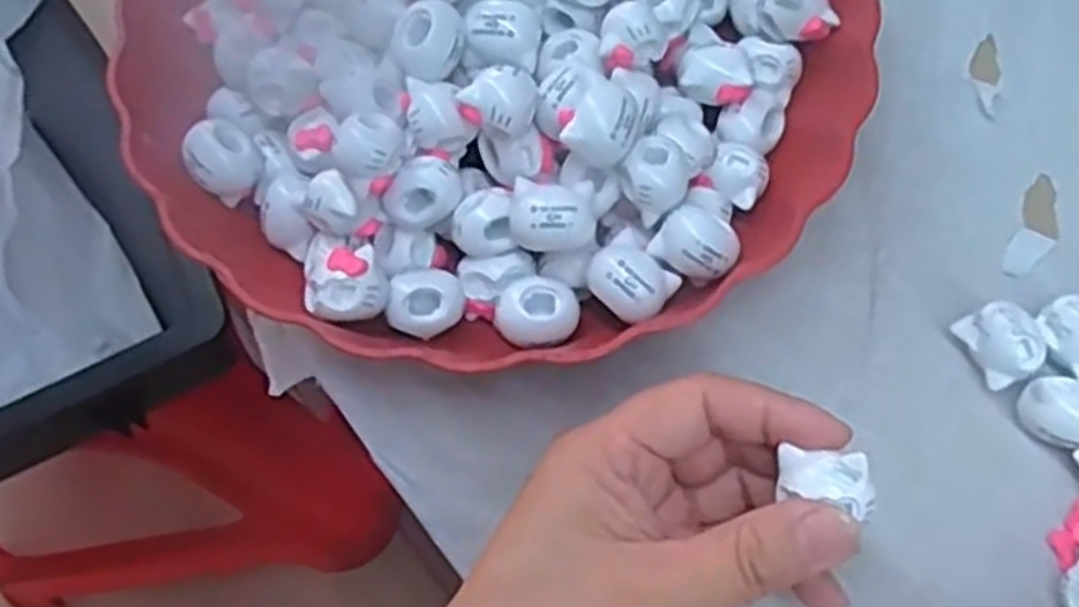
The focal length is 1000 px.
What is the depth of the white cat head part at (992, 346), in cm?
32.1
